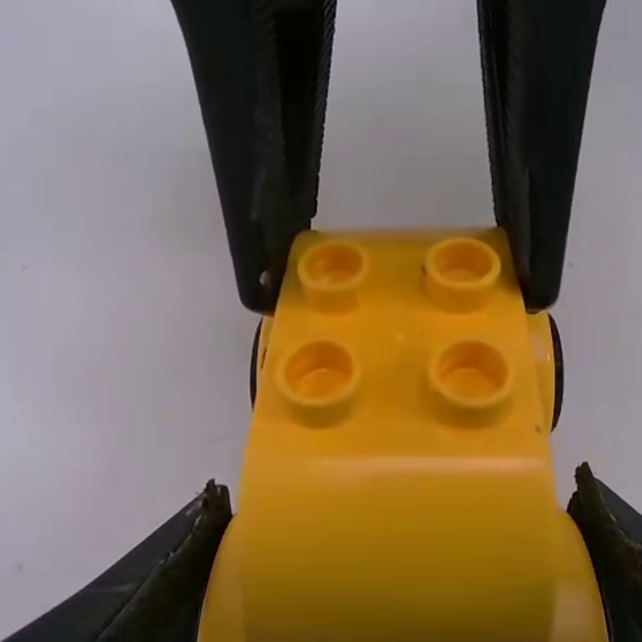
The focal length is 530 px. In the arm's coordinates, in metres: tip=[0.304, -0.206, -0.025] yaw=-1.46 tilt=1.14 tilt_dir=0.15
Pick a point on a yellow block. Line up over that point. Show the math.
Yellow block: at (402, 517)
Spot straight below the gripper: (387, 515)
Offset right in the picture ≈ 0.006 m
Offset up in the picture ≈ -0.014 m
Picture right, in the arm's axes = (cos(yaw), sin(yaw)) = (cos(-1.46), sin(-1.46)) = (0.111, -0.994)
Picture up, in the arm's axes = (-sin(yaw), cos(yaw)) = (0.994, 0.111)
Move = offset right × picture right + offset up × picture up = 0.006 × (0.111, -0.994) + (-0.014) × (0.994, 0.111) = (-0.013, -0.008) m
Goal = tip + move = (0.304, -0.206) + (-0.013, -0.008) = (0.291, -0.214) m
Distance to move = √((-0.013)² + (-0.008)²) = 0.015 m
Lined up already (within 0.02 m)? 0.015 < 0.02, so yes
